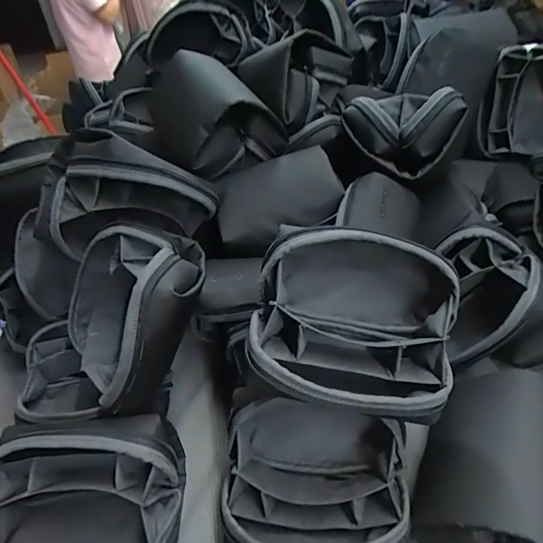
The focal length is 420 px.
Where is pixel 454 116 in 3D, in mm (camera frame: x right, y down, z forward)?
(199, -169, 462)

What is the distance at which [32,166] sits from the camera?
57.3cm

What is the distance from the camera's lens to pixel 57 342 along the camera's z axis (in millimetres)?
540

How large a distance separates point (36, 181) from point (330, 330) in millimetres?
451

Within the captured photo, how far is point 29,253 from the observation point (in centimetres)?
60.1

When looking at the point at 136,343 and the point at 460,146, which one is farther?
the point at 460,146

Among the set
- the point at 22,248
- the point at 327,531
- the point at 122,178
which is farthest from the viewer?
the point at 22,248

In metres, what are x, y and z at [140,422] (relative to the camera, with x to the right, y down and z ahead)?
(-0.123, 0.141, 0.398)

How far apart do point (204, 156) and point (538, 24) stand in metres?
2.584

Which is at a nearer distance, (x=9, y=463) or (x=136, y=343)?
(x=136, y=343)

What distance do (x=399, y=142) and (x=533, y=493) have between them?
0.363 meters

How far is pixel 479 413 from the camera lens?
15.33 inches

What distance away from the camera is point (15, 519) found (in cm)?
40.6

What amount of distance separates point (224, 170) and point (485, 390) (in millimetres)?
384

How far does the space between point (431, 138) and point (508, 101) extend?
33.6 centimetres

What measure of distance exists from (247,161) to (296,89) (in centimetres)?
12.0

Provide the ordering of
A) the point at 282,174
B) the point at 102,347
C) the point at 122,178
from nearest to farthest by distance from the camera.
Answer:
the point at 122,178 < the point at 102,347 < the point at 282,174

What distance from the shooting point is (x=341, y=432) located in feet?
1.398

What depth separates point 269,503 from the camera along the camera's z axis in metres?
0.387

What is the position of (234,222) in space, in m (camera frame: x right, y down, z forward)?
(-0.046, -0.060, 0.520)

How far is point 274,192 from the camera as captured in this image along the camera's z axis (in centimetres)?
52.4

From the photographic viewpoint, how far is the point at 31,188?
57.9cm

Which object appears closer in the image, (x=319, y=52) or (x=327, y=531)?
(x=327, y=531)
